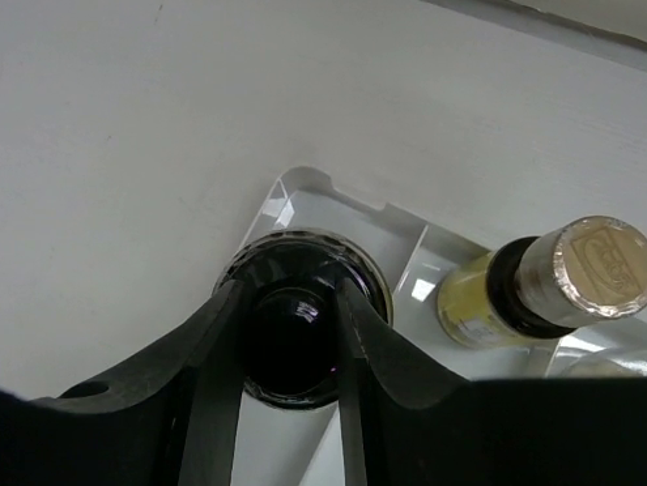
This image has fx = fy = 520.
From the viewpoint of this photo, the point at (149, 339) is 29.3cm away.
From the lens, the point at (620, 137) is about 30.6cm away.
In the real scene, the point at (309, 417) and the point at (620, 137) are separated by 24.2cm, point to point.
The point at (527, 1) and the point at (149, 339) sit about 31.3cm from each other.
The distance from the camera to the point at (469, 288) is 21.3cm.
Taking the point at (407, 348) as the reference, the point at (309, 417) is farther away by 18.3cm.
The point at (323, 221) is at a depth of 29.9cm.
Seen from the camera, the point at (527, 1) lies at a depth of 32.7cm.
